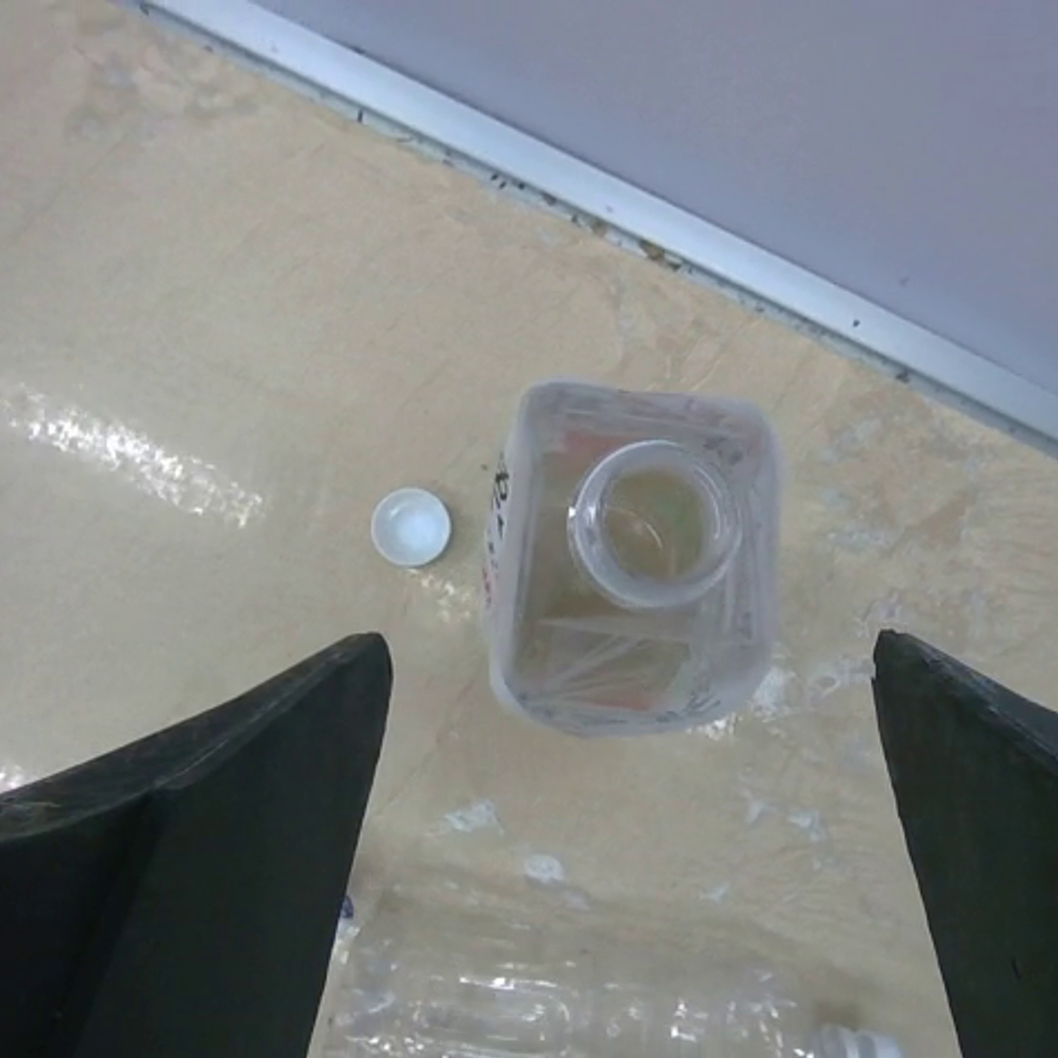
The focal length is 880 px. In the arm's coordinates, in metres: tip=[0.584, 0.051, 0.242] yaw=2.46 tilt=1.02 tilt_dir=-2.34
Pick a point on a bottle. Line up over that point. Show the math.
Bottle: at (676, 627)
Going straight down, the gripper lands at: (606, 654)
Gap right in the image: about 0.015 m
Gap up in the image: about 0.006 m
Image right, in the arm's axes = (cos(yaw), sin(yaw)) = (cos(2.46), sin(2.46)) = (-0.777, 0.630)
Image up, in the arm's axes = (-sin(yaw), cos(yaw)) = (-0.630, -0.777)
Move = gap right * image right + gap up * image up = 0.015 * (-0.777, 0.630) + 0.006 * (-0.630, -0.777) = (-0.015, 0.005) m
Goal = tip + move = (0.584, 0.051) + (-0.015, 0.005) = (0.569, 0.056) m
Length of the move = sqrt((-0.015)^2 + 0.005^2) = 0.016 m
Lined up before the move (within 0.02 m)? 0.016 < 0.02, so yes
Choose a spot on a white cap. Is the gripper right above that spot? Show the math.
White cap: at (410, 521)
Going straight down, the gripper lands at: (606, 654)
Gap right in the image: about -0.062 m
Gap up in the image: about 0.055 m
Image right, in the arm's axes = (cos(yaw), sin(yaw)) = (cos(2.46), sin(2.46)) = (-0.777, 0.630)
Image up, in the arm's axes = (-sin(yaw), cos(yaw)) = (-0.630, -0.777)
Move = gap right * image right + gap up * image up = -0.062 * (-0.777, 0.630) + 0.055 * (-0.630, -0.777) = (0.014, -0.082) m
Goal = tip + move = (0.584, 0.051) + (0.014, -0.082) = (0.598, -0.031) m
Length of the move = sqrt(0.014^2 + (-0.082)^2) = 0.083 m
Lined up (within 0.02 m)? 0.083 >= 0.02, so no
